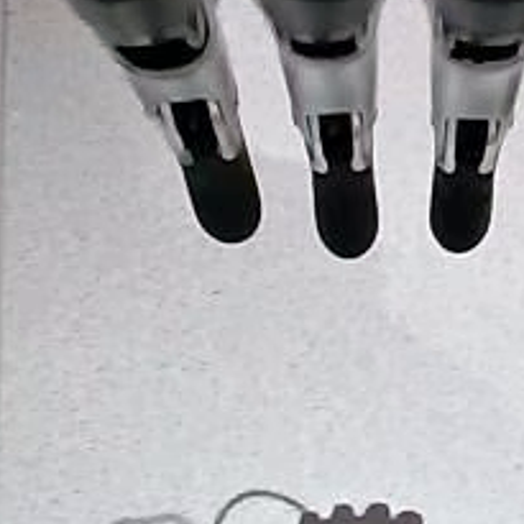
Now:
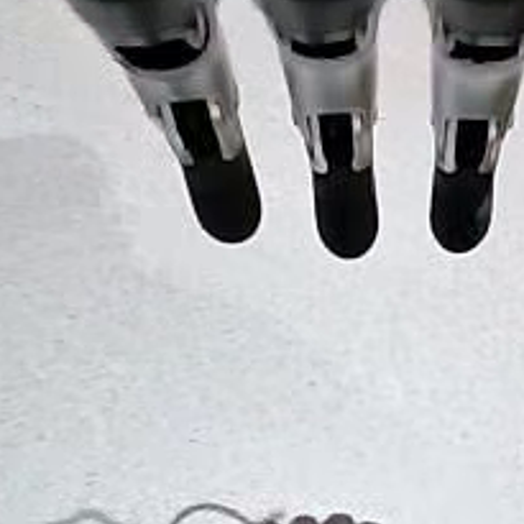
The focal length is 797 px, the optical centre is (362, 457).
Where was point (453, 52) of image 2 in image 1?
on the gripper
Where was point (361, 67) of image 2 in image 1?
on the gripper
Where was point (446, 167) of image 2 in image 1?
on the gripper
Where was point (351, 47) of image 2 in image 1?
on the gripper
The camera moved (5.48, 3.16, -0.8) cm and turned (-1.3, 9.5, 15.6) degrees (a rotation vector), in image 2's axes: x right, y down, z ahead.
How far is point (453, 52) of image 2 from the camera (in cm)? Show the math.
Match in image 1: it moves with the camera, so can't triangulate
Depth ≈ 14.8 cm
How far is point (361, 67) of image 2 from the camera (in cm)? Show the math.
Match in image 1: it moves with the camera, so can't triangulate
Depth ≈ 15.8 cm
